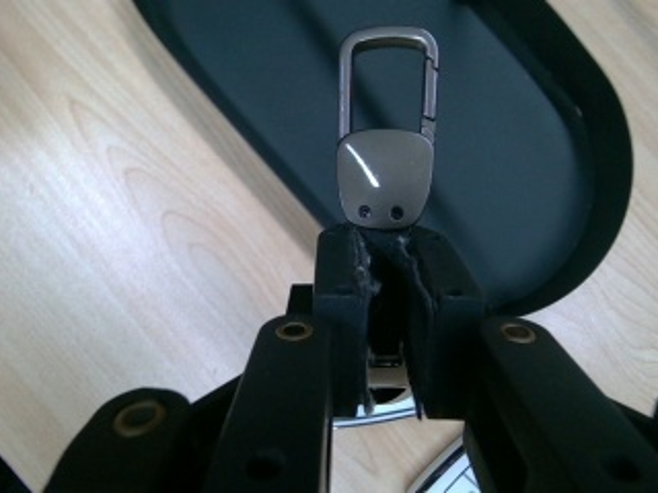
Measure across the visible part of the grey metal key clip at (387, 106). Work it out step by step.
True size ≈ 5.2 cm
Edges: (384, 229), (389, 27)
Size in the image = √((389 - 384)² + (229 - 27)²) = 202 px
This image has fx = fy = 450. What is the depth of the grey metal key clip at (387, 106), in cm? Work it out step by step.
Depth = focal length × true size / size in the image = 450 × 5.2 / 202 = 11.6 cm
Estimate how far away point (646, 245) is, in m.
0.247
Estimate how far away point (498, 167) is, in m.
0.241
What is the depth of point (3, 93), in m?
0.227
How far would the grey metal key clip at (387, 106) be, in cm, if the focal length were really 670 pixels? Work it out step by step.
Depth = focal length × true size / size in the image = 670 × 5.2 / 202 = 17.2 cm
